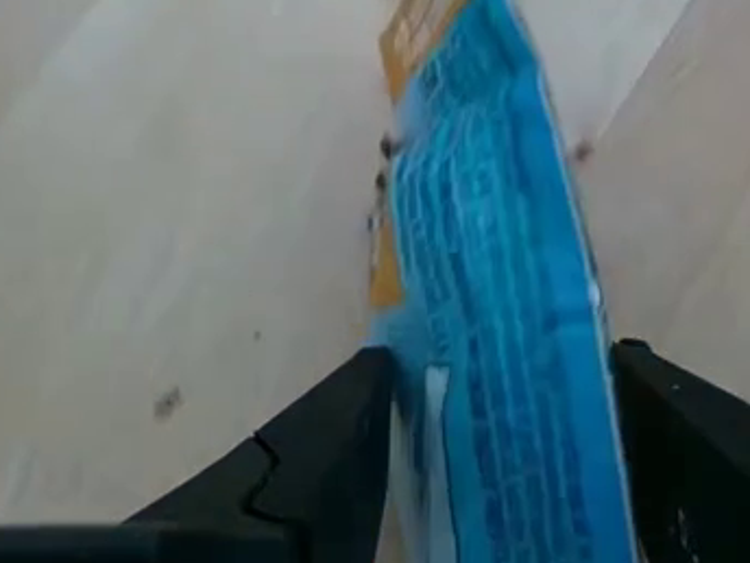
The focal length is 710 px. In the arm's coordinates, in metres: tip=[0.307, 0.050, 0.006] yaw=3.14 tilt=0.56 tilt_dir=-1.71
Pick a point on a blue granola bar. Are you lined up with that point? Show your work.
Blue granola bar: pixel (489, 282)
Where the gripper would land: (493, 364)
Gap right in the picture ≈ -0.004 m
Gap up in the picture ≈ 0.010 m
Picture right, in the arm's axes = (cos(yaw), sin(yaw)) = (cos(3.14), sin(3.14)) = (-1.000, 0.002)
Picture up, in the arm's axes = (-sin(yaw), cos(yaw)) = (-0.002, -1.000)
Move = gap right × picture right + gap up × picture up = -0.004 × (-1.000, 0.002) + 0.010 × (-0.002, -1.000) = (0.004, -0.010) m
New position = tip + move = (0.307, 0.050) + (0.004, -0.010) = (0.311, 0.040) m
Length of the move = √(0.004² + (-0.010)²) = 0.011 m
Lined up (within 0.02 m)? 0.011 < 0.02, so yes
